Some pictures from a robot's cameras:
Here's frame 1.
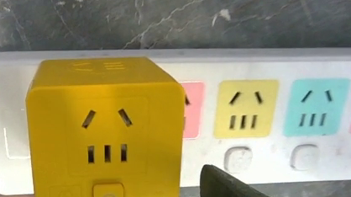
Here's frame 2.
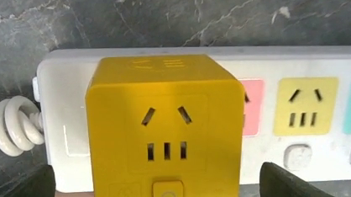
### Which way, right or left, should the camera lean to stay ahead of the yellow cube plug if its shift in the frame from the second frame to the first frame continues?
left

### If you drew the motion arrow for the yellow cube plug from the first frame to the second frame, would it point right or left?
right

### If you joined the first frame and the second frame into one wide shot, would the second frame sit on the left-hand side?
yes

